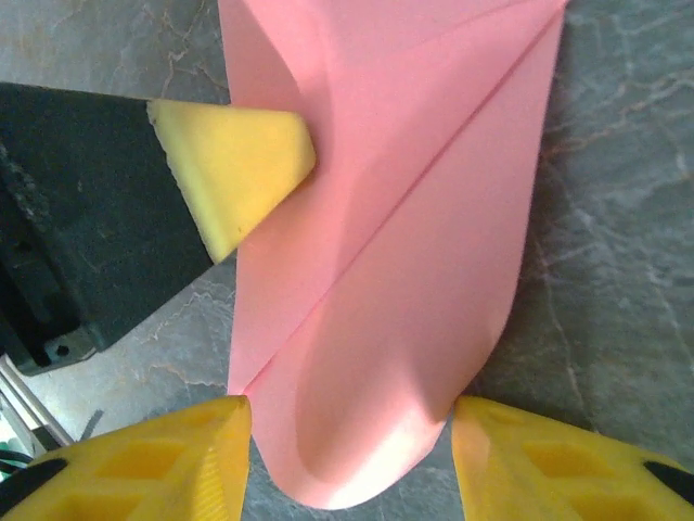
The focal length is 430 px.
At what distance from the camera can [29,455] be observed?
44.2 centimetres

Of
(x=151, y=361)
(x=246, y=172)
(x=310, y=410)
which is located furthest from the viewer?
(x=151, y=361)

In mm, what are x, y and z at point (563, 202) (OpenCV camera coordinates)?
(39, -10, 77)

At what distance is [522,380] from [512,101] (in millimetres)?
55

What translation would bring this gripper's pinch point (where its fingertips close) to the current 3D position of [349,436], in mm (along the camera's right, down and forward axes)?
(-1, 13, 20)

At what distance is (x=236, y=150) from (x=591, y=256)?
74 millimetres

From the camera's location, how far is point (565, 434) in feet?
0.24

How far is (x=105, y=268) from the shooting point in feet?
0.29

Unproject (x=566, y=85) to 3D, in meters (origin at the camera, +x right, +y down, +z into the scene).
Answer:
(0.038, -0.030, 0.074)

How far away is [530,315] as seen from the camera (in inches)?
3.28

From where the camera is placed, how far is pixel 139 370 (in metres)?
0.22

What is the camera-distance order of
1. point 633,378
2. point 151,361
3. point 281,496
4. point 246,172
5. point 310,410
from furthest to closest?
1. point 151,361
2. point 281,496
3. point 310,410
4. point 246,172
5. point 633,378

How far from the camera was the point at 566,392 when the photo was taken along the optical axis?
0.265ft

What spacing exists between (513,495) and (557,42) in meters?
0.07

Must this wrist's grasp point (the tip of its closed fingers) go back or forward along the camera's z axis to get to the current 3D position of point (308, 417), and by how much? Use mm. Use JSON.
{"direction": "forward", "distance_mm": 32}

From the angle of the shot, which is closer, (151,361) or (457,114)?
(457,114)

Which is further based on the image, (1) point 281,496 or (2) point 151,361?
(2) point 151,361

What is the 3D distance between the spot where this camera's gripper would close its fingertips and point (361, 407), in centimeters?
1.6

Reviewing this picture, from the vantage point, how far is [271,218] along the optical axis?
0.13m

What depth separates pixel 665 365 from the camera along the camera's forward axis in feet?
0.23

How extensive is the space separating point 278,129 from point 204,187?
2.4 cm

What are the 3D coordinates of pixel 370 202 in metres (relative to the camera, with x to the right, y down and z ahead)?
(0.005, -0.013, 0.102)

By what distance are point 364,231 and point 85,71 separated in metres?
0.20

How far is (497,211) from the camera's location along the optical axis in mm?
84

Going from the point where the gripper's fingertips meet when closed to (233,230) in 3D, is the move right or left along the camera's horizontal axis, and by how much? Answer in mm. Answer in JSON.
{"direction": "left", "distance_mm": 26}

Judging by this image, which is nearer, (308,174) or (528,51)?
(528,51)

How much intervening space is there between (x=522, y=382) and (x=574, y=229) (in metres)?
0.03
